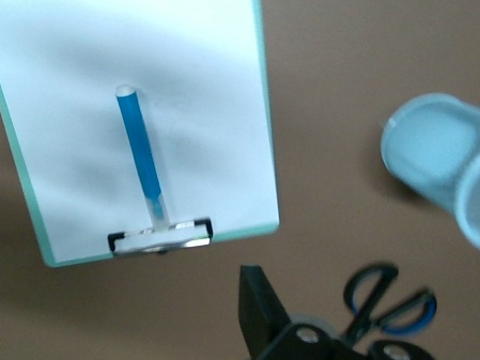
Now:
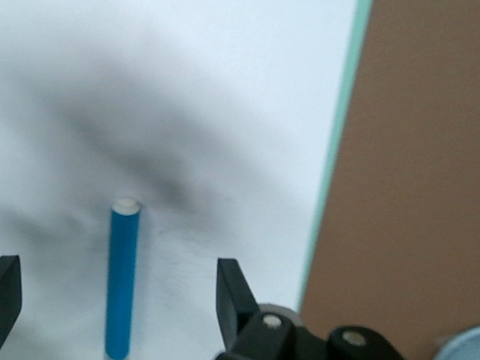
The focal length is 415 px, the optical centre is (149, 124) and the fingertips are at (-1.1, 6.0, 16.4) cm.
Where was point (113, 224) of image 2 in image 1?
[120, 106]
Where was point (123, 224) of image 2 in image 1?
[127, 103]
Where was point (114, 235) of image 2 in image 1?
[124, 113]
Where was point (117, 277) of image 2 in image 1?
[135, 140]
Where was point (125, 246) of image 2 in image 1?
[133, 118]
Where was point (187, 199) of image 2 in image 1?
[165, 75]
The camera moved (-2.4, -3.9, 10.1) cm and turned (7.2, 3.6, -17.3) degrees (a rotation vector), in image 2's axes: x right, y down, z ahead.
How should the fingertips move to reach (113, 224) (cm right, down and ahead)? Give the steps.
Same point in image 1: (120, 106)
Lens distortion: small
Without the rotation = (120, 106) rotated by (-7.2, -3.6, 17.3) degrees = (93, 146)
Parallax in y = 146 - 224 = -78 px
Pixels from centre = 146 - 124 = 22 px
Depth = (focal length * move down - pixels from centre * move ahead) / parallax = (415 * (-3.9) - 22 * 10.1) / (-78) = (-1618.5 - 222.2) / (-78) = -1840.7 / (-78) = 23.6 cm
Right of the camera = (x - centre x) * depth / focal length = (113 - 149) * 23.6 / 415 = -2.0 cm
Down from the camera = (y - centre y) * depth / focal length = (224 - 124) * 23.6 / 415 = 5.7 cm
From the fingertips = (right, down, depth) - fingertips = (-2.0, 5.7, 23.6) - (-1.1, 6.0, 16.4) = (-0.9, -0.3, 7.2) cm
Between the fingers? no
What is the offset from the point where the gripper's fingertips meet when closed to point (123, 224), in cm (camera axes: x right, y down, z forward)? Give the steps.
Same point in image 1: (127, 103)
Lens distortion: small
Without the rotation = (127, 103) rotated by (-7.2, -3.6, 17.3) degrees = (101, 145)
Parallax in y = 145 - 224 = -79 px
Pixels from centre = 145 - 124 = 21 px
Depth = (focal length * move down - pixels from centre * move ahead) / parallax = (415 * (-3.9) - 21 * 10.1) / (-79) = (-1618.5 - 212.1) / (-79) = -1830.6 / (-79) = 23.2 cm
Right of the camera = (x - centre x) * depth / focal length = (123 - 149) * 23.2 / 415 = -1.5 cm
Down from the camera = (y - centre y) * depth / focal length = (224 - 124) * 23.2 / 415 = 5.6 cm
From the fingertips = (right, down, depth) - fingertips = (-1.5, 5.6, 23.2) - (-1.1, 6.0, 16.4) = (-0.4, -0.4, 6.8) cm
Between the fingers? no
